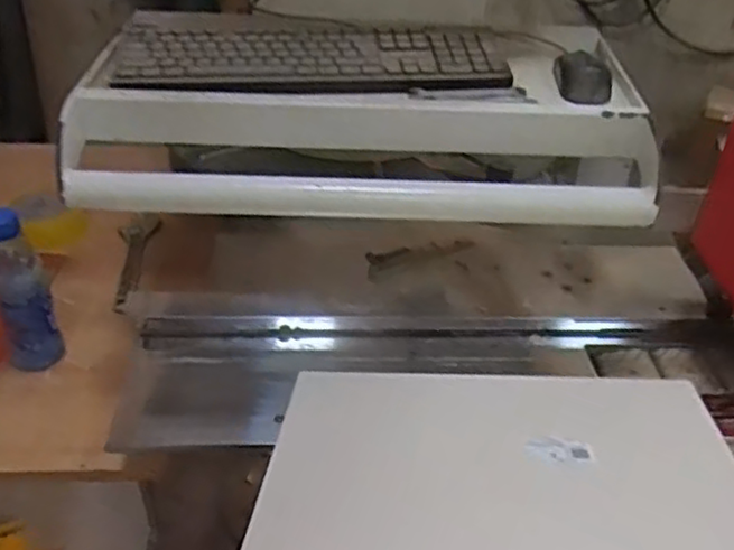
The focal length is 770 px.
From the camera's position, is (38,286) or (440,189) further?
(38,286)

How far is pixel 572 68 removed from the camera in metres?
0.85

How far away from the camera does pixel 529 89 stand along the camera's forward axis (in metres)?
0.89

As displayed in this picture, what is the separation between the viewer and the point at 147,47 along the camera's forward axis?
2.815ft

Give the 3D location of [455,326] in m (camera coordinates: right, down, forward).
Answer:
(0.108, 0.064, 0.933)

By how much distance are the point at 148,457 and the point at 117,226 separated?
48.0 centimetres

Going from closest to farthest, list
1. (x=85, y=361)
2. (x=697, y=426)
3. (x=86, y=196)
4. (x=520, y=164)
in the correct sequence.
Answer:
1. (x=697, y=426)
2. (x=86, y=196)
3. (x=85, y=361)
4. (x=520, y=164)

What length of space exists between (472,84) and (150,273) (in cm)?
56.6

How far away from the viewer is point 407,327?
923 millimetres

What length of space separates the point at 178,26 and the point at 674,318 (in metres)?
0.68

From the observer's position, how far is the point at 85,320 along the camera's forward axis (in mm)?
1008

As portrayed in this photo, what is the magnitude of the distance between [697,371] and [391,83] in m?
0.49

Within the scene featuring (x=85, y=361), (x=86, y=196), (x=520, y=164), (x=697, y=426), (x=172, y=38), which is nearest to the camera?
(x=697, y=426)

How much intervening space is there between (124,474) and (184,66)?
450 mm

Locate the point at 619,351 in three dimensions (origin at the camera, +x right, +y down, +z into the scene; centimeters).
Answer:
(30.7, 9.3, 92.3)

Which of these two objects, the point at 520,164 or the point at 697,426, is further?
the point at 520,164

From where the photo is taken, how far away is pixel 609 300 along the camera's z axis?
3.181 ft

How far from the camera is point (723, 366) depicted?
2.996ft

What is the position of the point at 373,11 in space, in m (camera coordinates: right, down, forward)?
(0.009, -0.339, 1.016)

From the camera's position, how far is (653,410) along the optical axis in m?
0.67

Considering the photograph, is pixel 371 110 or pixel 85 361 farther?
pixel 85 361

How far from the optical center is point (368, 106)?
0.81 metres

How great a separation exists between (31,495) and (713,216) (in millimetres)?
959
